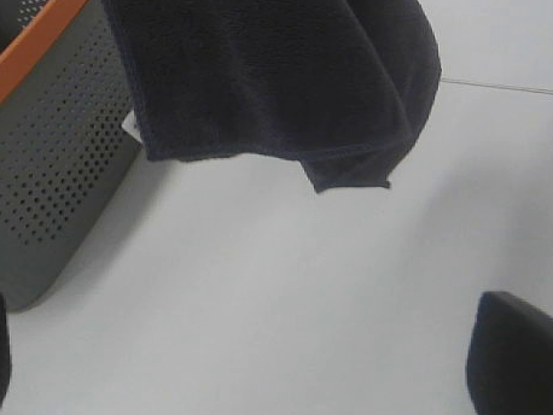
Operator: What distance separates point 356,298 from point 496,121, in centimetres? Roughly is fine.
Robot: 21 centimetres or so.
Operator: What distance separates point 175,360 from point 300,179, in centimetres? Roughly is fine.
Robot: 20 centimetres or so.
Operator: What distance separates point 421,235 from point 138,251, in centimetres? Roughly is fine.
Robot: 26 centimetres or so.
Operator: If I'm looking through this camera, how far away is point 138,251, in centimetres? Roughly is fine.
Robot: It's about 56 centimetres away.
